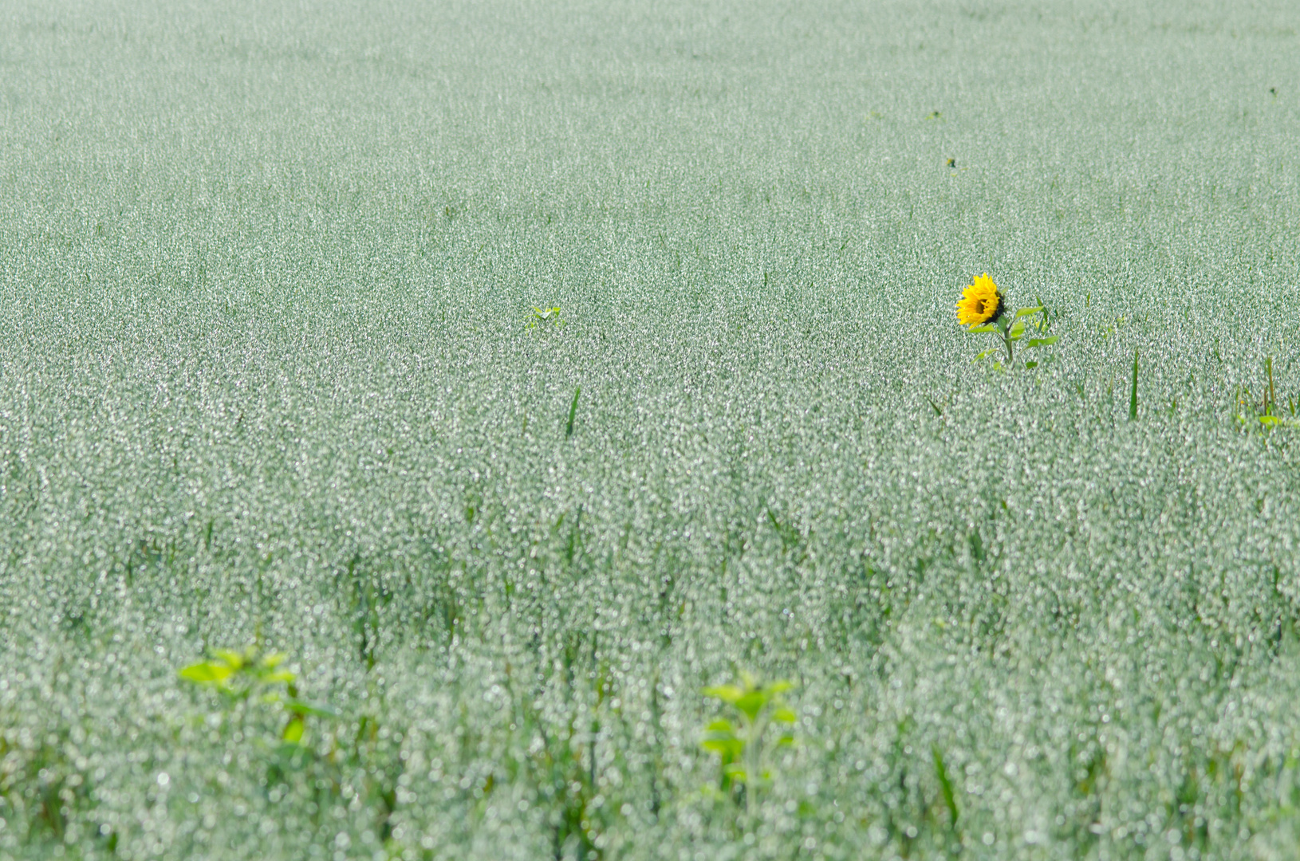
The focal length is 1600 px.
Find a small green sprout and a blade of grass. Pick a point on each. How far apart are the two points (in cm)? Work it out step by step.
Small green sprout: pixel (256, 681), depth ≈ 304.6 cm
Blade of grass: pixel (945, 784), depth ≈ 288.2 cm
Difference in the image plane ≈ 129.1 cm
Depth difference = 304.6 − 288.2 = 16.4 cm
Straight-line distance = √(difference in the image plane² + depth difference²) = √(129.1² + 16.4²) = 130.1 cm
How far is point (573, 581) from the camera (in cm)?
370.7
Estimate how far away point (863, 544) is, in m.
3.835
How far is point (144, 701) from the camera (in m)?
2.999
